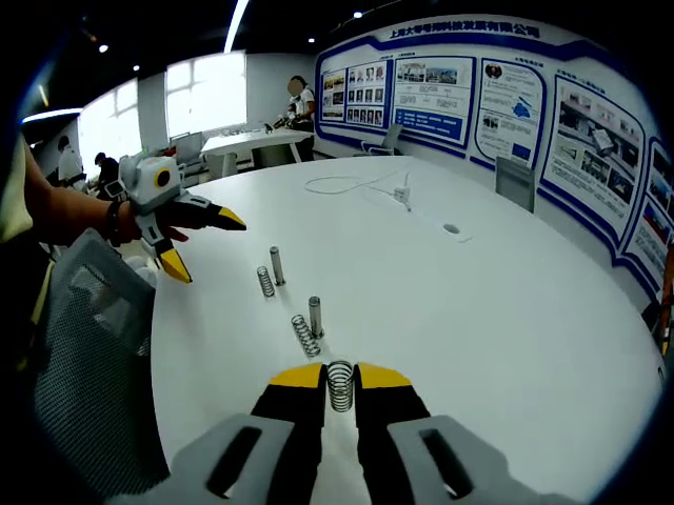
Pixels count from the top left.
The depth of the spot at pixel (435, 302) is 28.7 cm.
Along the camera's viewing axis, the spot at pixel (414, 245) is 39.9 cm out.
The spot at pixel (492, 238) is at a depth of 44.7 cm.
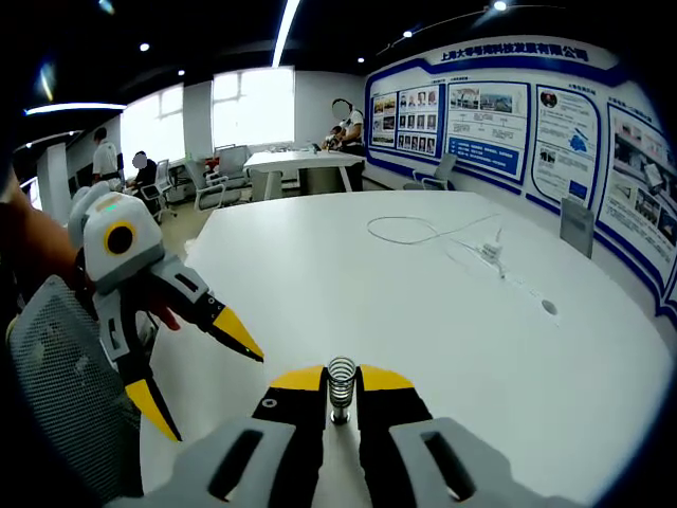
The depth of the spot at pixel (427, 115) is 238.8 cm.
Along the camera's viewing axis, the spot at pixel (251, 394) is 17.3 cm out.
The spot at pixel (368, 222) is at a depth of 52.9 cm.
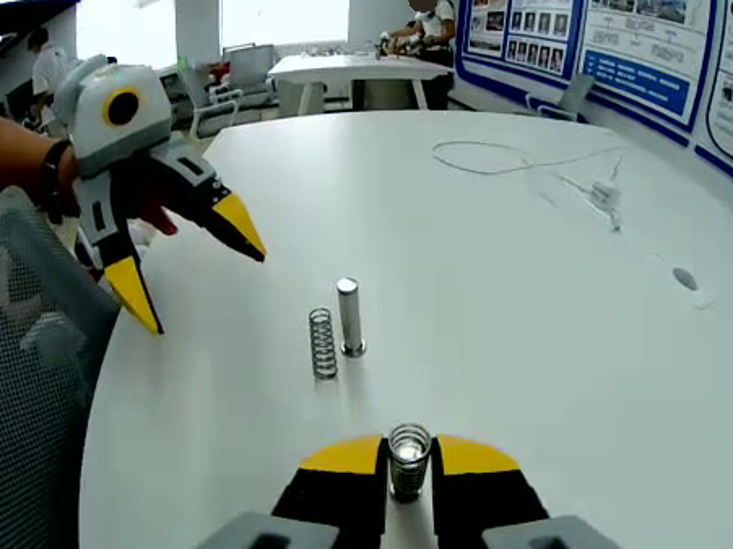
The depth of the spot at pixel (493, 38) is 299.0 cm.
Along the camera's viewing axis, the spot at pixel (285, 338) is 23.8 cm out.
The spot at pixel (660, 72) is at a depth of 126.4 cm.
